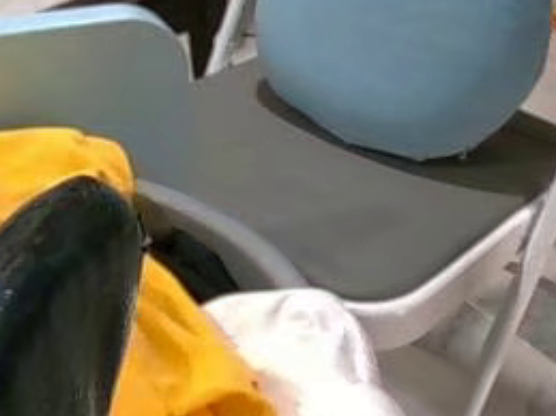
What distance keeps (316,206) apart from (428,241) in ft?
0.337

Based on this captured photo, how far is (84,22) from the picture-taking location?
50.1 centimetres

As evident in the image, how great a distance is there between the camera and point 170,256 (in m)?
0.443

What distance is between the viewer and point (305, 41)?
819mm

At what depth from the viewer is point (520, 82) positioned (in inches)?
29.05

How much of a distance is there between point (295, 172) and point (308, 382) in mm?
466

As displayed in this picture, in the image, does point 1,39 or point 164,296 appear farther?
point 1,39

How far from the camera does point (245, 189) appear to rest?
2.539ft

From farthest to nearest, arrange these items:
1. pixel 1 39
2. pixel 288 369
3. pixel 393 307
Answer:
1. pixel 393 307
2. pixel 1 39
3. pixel 288 369

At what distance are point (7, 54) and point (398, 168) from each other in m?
0.402

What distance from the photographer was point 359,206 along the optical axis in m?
0.751

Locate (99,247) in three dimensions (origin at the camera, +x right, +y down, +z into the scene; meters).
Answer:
(-0.018, 0.004, 0.089)

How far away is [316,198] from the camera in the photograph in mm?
764

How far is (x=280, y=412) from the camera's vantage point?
0.325m

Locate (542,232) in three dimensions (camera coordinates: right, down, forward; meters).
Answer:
(0.233, 0.023, 0.756)

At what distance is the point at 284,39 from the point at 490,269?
11.64 inches

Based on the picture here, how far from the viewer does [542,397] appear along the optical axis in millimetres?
1081

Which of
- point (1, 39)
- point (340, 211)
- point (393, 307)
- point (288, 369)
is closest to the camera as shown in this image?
point (288, 369)

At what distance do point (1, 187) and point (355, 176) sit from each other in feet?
1.455

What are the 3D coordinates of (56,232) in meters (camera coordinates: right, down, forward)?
(-0.021, 0.002, 0.084)

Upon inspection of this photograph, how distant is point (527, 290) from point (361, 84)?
0.777 feet

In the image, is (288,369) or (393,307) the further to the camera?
(393,307)
